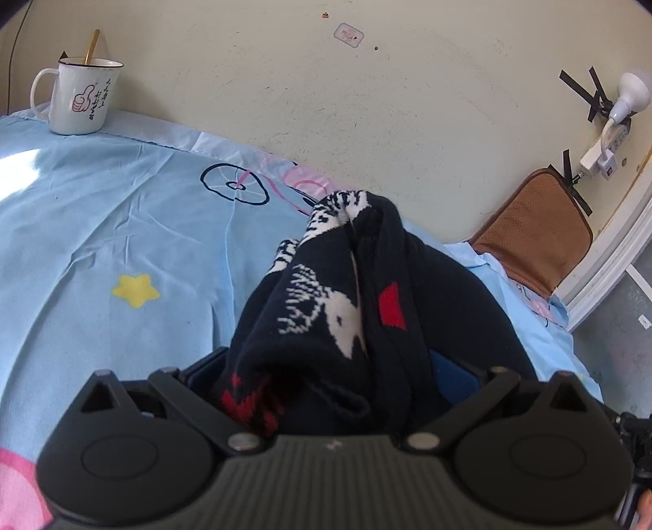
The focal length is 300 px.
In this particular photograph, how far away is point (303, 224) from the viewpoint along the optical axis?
0.999 feet

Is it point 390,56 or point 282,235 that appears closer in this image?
point 282,235

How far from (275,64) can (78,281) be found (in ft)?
1.046

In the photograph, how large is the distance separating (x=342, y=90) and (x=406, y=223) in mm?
219

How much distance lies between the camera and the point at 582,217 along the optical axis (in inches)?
19.13

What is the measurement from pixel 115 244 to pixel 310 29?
12.46 inches

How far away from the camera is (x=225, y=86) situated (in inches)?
11.86

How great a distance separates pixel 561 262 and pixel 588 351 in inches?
9.27

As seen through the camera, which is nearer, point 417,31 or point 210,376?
point 210,376

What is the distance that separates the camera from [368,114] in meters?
0.352

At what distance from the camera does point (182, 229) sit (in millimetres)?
201

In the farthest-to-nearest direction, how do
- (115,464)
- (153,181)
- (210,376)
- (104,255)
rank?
(153,181)
(104,255)
(210,376)
(115,464)

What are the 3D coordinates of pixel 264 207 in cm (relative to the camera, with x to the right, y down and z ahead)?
(-6.8, -7.2, 29.1)

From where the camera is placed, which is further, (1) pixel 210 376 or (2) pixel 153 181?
(2) pixel 153 181

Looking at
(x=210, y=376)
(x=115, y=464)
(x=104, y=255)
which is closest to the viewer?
(x=115, y=464)

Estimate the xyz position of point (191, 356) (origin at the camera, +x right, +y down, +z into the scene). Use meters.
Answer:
(-0.070, 0.038, 0.136)

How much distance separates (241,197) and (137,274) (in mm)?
150

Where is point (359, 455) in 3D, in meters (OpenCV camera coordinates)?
(0.005, 0.036, 0.055)

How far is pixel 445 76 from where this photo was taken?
0.319 metres

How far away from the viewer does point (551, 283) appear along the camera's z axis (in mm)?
598

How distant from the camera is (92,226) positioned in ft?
0.500

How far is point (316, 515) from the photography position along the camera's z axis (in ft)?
0.128

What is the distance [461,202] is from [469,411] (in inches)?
17.84
